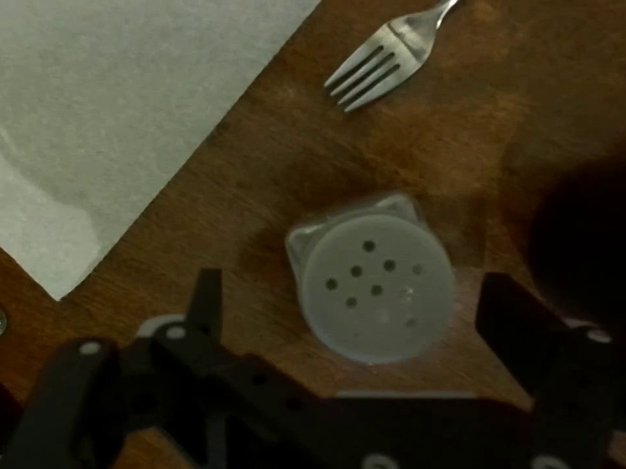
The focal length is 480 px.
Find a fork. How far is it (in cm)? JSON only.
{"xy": [401, 48], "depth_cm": 20.9}
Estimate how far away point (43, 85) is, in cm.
23.3
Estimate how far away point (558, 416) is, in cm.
8.2
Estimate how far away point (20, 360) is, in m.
0.247
